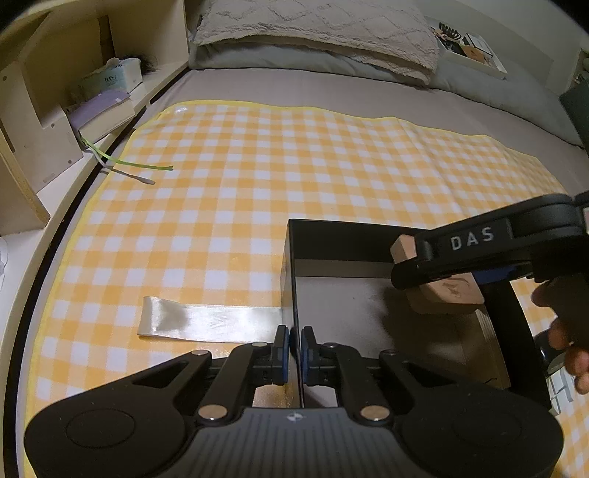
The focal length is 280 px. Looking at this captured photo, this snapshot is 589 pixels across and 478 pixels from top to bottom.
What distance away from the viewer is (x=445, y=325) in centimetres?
23.0

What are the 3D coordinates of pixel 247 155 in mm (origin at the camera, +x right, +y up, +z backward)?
(-65, 156, -354)

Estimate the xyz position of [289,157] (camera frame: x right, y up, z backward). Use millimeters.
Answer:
(-6, 154, -362)

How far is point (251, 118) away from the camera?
16.38 inches

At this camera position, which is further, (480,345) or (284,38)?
(284,38)

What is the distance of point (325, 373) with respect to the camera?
96 millimetres

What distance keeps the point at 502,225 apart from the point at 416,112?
59.2 cm

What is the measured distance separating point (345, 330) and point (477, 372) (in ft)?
0.439

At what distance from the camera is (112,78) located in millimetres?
399

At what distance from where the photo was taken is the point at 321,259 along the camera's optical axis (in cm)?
22.8

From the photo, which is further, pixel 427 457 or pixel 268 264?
pixel 268 264

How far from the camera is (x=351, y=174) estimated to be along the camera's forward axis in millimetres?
358

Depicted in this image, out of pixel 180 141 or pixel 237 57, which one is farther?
pixel 237 57

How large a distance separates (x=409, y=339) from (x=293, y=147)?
0.307m

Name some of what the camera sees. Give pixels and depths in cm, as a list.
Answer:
- pillow (313, 33): 53.6 cm
- yellow checked cloth (257, 165): 34.2 cm
- white satin ribbon (210, 323): 20.7 cm
- black open box (331, 230): 20.2 cm
- block (445, 293): 16.9 cm

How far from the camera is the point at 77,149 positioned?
0.915 feet

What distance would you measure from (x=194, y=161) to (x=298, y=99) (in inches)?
11.95

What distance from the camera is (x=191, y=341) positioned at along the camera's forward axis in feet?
0.643
